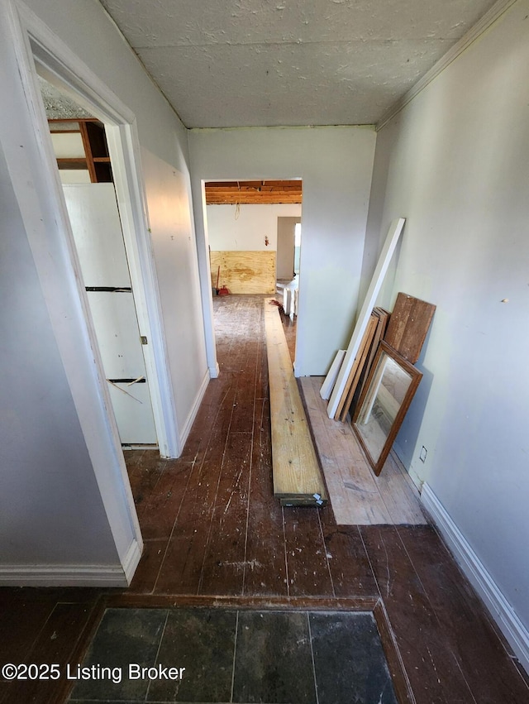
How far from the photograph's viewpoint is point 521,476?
109 cm

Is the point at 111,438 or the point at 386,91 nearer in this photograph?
the point at 111,438

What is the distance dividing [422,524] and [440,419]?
2.05ft

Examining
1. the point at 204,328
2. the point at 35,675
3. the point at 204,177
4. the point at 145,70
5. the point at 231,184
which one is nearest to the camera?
the point at 35,675

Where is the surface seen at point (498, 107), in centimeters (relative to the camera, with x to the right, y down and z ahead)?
(101, -106, 120)

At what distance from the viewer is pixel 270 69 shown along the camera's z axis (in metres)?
1.61

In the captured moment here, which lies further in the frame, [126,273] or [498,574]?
[126,273]

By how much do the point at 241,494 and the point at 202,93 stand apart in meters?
2.69

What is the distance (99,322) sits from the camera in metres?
1.86

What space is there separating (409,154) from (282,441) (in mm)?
2293

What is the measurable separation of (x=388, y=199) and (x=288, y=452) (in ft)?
7.17

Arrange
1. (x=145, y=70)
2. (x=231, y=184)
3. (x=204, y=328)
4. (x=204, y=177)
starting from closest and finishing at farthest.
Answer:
(x=145, y=70) → (x=204, y=177) → (x=204, y=328) → (x=231, y=184)

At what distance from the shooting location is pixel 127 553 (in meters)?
1.35

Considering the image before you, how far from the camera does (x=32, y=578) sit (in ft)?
4.28

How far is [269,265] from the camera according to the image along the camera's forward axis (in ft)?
27.3

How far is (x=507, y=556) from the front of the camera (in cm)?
116

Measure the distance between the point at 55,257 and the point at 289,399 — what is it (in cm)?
231

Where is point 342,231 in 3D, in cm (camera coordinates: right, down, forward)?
(78, -121, 279)

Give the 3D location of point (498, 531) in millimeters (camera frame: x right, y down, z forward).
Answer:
(1010, 776, 1202)

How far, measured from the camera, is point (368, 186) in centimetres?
264

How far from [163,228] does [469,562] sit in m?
2.57

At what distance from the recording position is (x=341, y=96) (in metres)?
1.95

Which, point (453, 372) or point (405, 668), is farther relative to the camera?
point (453, 372)
